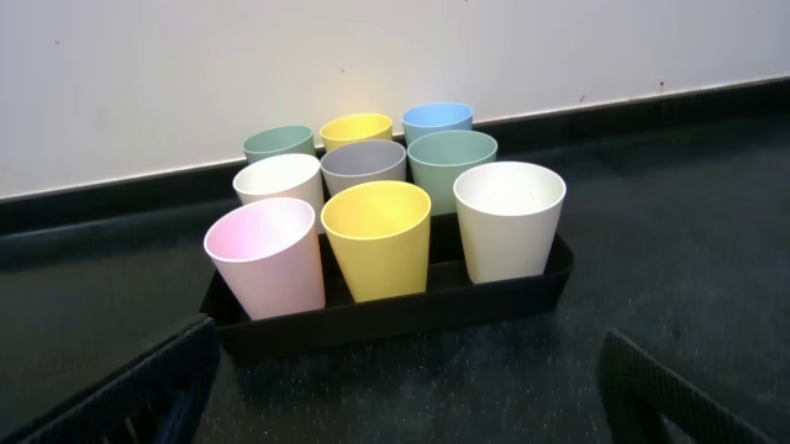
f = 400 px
Operator: Quick one: fingertip distance to the black tray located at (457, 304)?
Robot: roughly 18.4 cm
Operator: How far is the yellow cup located at (377, 213) laterally from where the fingertips are?
Robot: 2.0 cm to the left
Operator: Looking at this frame, how far are the fingertips from the white cup located at (509, 191)?
Robot: roughly 23.2 cm
Operator: Compute the distance along the gripper's forward axis from the finger tips to the pink cup located at (262, 239).
Robot: roughly 18.6 cm
